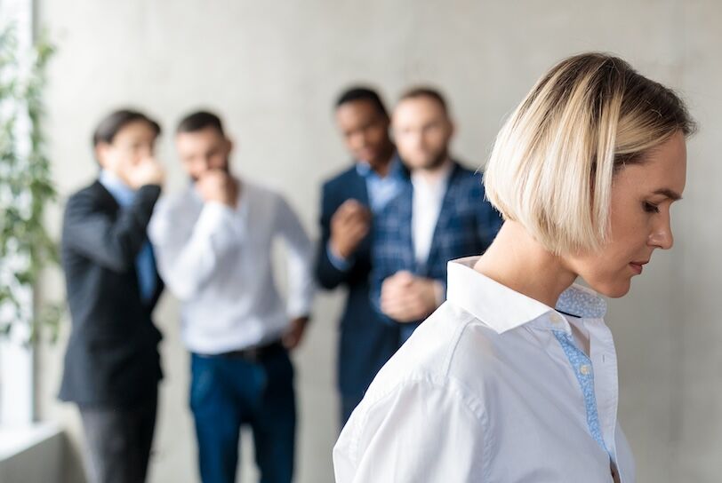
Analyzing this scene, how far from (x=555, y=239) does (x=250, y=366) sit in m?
2.47

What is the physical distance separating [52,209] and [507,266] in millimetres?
3265

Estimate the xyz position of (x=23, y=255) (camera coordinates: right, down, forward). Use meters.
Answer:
(-1.39, 0.06, 3.73)

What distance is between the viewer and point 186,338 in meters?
3.44

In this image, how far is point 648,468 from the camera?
12.8 ft

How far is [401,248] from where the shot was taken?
307cm

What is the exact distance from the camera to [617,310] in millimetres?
3867

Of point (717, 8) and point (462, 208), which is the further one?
point (717, 8)

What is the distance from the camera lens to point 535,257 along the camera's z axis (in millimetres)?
1061

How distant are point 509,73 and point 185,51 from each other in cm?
140

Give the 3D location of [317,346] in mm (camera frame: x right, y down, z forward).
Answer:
(-190, 465, 3994)

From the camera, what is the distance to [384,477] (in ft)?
2.97

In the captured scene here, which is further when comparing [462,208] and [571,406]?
[462,208]

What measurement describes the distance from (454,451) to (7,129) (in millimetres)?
3086

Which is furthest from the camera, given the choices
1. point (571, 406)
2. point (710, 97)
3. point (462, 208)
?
point (710, 97)

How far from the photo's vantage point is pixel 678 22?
377cm

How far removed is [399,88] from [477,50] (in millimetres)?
368

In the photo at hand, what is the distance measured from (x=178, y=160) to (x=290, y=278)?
728 millimetres

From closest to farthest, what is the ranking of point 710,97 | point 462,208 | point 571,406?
point 571,406 → point 462,208 → point 710,97

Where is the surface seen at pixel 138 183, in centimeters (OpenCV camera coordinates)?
(-79, -21, 323)

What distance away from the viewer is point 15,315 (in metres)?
3.63

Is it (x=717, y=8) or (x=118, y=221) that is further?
(x=717, y=8)

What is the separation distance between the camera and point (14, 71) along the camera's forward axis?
146 inches
